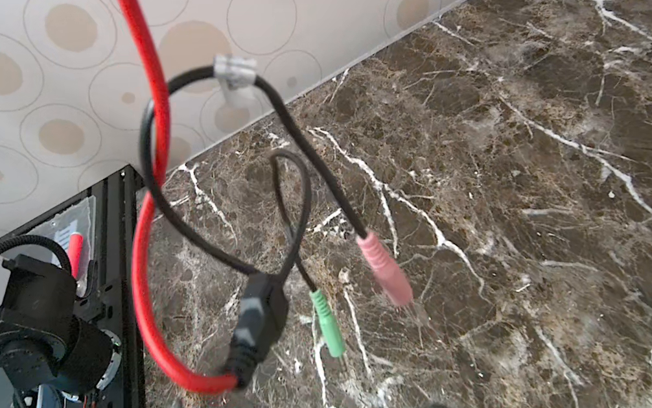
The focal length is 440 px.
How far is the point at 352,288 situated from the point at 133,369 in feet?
0.818

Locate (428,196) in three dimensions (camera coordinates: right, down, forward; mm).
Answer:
(108, -9, 467)

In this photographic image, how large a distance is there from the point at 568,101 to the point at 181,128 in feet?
1.758

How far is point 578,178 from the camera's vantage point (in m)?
0.423

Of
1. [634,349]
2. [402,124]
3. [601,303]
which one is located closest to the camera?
[634,349]

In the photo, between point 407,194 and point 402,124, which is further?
point 402,124

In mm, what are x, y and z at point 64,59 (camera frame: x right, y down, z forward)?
(-346, -180, 559)

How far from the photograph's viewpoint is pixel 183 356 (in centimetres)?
46.0

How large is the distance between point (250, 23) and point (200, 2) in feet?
0.245

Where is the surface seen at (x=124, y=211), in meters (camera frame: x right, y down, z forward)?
(-0.292, 0.009, 0.625)

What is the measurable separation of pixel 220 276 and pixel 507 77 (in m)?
0.406

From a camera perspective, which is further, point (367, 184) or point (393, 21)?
point (393, 21)

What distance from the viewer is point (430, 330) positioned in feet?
1.277

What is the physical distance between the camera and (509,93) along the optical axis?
510 millimetres

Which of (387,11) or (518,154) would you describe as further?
(387,11)

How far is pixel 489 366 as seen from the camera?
1.173 feet

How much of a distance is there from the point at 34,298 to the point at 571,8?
67.2 centimetres

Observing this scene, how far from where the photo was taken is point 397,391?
0.370 m

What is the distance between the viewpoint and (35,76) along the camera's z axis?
560 mm

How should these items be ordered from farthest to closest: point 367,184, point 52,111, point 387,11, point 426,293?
point 387,11
point 52,111
point 367,184
point 426,293

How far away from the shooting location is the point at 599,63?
49.2 cm

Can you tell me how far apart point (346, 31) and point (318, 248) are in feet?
1.192

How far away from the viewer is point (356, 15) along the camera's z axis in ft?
2.186
